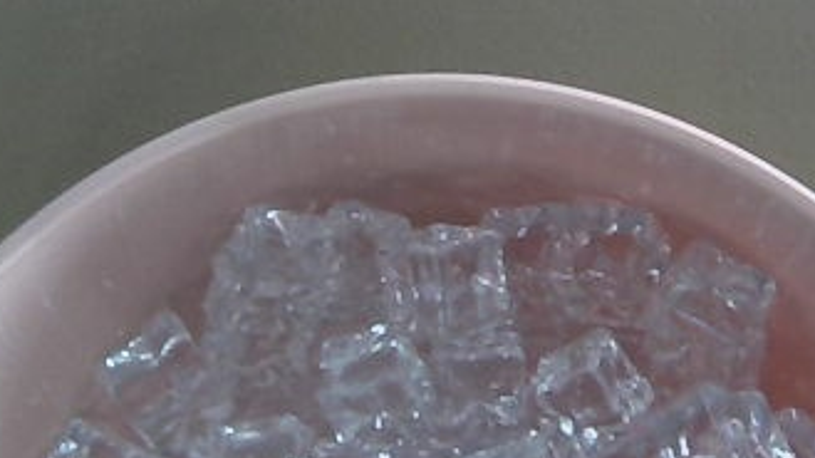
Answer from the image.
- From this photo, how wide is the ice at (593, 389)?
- Around 0.9 in
